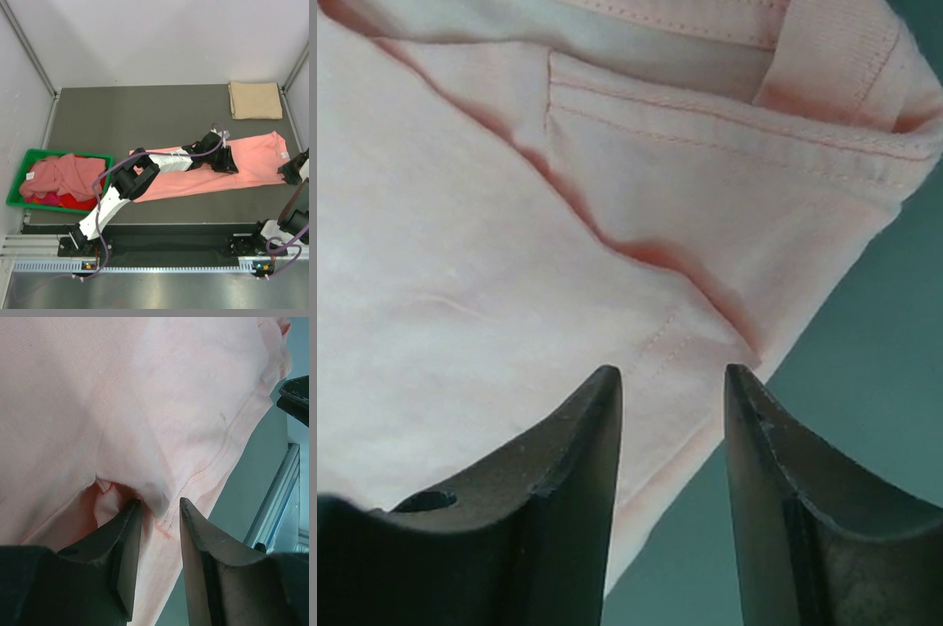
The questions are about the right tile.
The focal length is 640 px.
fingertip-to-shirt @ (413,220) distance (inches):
3.5
